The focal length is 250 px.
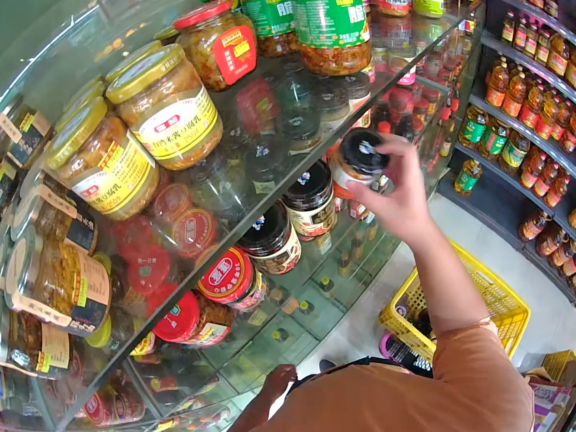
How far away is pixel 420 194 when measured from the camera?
274mm

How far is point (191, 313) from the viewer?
0.23 meters

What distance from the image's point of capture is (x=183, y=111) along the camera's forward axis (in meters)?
0.15

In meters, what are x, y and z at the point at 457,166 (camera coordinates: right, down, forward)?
(1.241, -0.360, 1.495)

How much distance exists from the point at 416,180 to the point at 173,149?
0.848 feet

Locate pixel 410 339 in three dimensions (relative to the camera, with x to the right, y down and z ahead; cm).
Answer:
(49.0, 48.7, 81.4)

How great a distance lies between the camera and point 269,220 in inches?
10.42

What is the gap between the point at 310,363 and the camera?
1417 millimetres

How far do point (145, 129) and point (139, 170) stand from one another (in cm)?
3.3

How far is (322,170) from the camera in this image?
0.28 m

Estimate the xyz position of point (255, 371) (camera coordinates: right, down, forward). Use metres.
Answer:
(-0.125, 0.625, 0.855)

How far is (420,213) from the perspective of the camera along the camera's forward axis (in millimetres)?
279

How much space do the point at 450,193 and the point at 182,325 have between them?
2.05 meters

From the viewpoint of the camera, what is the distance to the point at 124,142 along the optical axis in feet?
0.48

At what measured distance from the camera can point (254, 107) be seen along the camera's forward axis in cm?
28.1
